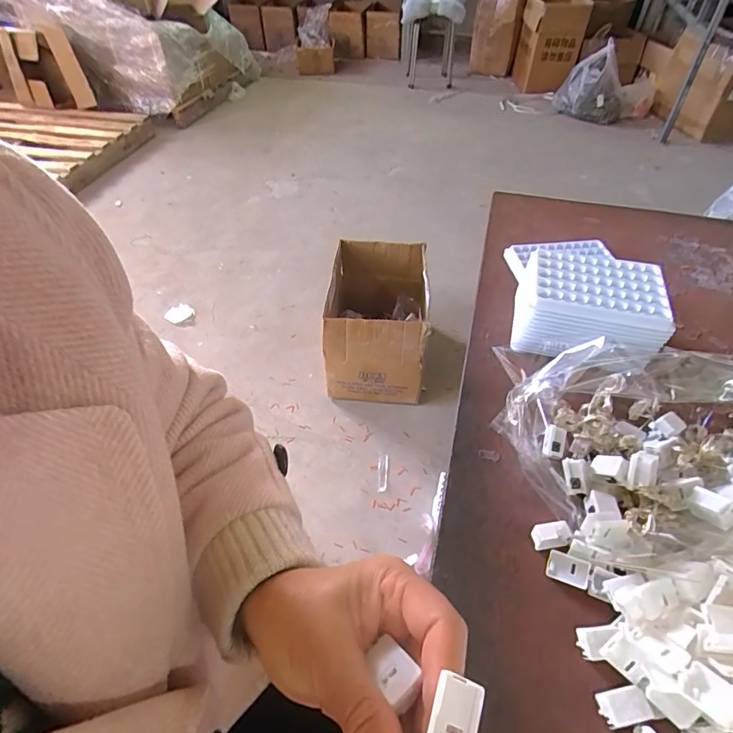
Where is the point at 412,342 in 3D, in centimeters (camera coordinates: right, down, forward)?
(11.7, -6.2, 113.0)

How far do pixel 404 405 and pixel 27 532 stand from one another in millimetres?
1159

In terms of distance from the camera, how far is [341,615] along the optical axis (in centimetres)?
21.0

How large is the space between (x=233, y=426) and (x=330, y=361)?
86.5 centimetres

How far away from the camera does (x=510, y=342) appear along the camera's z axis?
1.519 ft

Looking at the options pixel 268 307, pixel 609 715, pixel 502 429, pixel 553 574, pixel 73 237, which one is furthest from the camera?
pixel 268 307

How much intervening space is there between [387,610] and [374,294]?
1.344 m

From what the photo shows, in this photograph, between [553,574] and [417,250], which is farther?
[417,250]

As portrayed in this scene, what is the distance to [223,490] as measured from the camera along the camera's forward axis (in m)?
0.290

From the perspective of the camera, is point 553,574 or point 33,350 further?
point 553,574

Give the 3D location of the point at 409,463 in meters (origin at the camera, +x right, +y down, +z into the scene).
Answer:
(0.114, 0.257, 1.178)

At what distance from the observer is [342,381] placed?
125.7cm

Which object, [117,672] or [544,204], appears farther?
[544,204]

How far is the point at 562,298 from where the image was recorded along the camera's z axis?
0.435m

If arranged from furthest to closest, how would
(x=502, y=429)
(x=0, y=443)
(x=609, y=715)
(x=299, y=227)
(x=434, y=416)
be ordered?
1. (x=299, y=227)
2. (x=434, y=416)
3. (x=502, y=429)
4. (x=609, y=715)
5. (x=0, y=443)

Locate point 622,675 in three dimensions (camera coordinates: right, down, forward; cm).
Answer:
(16.0, 19.2, 27.7)

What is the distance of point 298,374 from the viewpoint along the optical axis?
4.609 feet

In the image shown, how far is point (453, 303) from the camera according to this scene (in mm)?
1608

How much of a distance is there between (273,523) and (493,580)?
16.6 cm

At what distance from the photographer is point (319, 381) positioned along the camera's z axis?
136.7cm

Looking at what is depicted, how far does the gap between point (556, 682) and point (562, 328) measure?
294mm

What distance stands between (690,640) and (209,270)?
1.801m

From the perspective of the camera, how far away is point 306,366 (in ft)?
4.633
